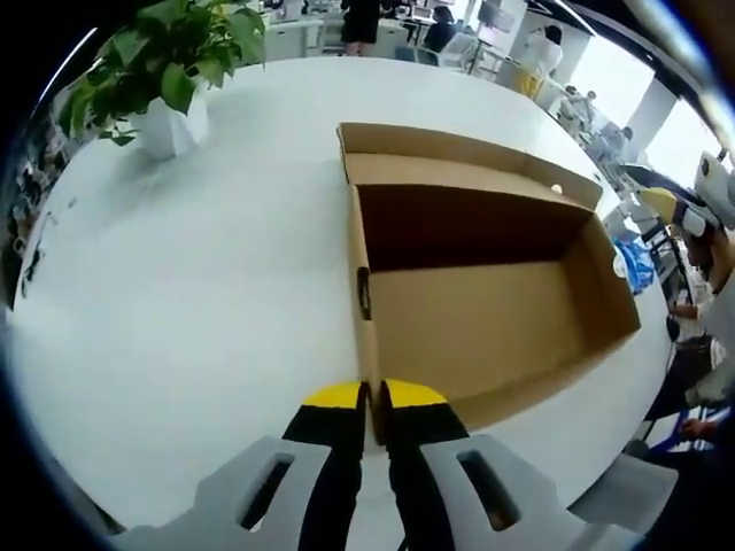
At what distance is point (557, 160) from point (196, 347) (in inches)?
29.84

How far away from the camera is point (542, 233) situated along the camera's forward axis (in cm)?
21.5

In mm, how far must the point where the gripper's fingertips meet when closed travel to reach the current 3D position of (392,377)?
56

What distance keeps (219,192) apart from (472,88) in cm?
76.9

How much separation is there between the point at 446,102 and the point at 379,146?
346 millimetres

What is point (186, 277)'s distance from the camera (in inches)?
7.69

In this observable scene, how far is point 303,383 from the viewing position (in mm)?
173

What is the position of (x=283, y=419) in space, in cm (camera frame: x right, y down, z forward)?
(-7.5, 11.7, 15.7)

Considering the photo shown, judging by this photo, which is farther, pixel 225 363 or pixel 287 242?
pixel 287 242

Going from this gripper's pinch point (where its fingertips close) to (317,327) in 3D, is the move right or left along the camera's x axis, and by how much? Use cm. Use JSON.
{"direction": "left", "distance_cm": 4.7}

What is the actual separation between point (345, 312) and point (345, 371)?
5.0cm

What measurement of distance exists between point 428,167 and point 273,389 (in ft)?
0.882

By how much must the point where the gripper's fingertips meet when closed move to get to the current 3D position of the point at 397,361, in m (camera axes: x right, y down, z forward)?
(0.019, 0.017, 0.053)

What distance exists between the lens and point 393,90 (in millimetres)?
439

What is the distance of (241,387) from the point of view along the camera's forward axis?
0.533 feet

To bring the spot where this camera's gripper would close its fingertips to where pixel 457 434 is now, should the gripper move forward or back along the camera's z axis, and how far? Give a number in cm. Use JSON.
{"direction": "back", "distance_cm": 6.1}

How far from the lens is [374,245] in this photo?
20.0 centimetres

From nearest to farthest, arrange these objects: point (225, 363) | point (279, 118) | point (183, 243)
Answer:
1. point (225, 363)
2. point (183, 243)
3. point (279, 118)

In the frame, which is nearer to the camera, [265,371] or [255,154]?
[265,371]

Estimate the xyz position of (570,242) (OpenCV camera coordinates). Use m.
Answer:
(0.240, -0.038, 0.227)

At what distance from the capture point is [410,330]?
18.9cm

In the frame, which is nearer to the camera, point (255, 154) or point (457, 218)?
point (457, 218)

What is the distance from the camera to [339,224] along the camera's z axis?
246 millimetres

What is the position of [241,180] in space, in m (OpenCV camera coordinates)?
(-0.173, -0.119, 0.260)

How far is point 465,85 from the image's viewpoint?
566mm

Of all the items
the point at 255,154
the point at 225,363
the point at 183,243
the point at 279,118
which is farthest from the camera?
the point at 279,118

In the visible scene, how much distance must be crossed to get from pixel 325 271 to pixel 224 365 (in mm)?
128
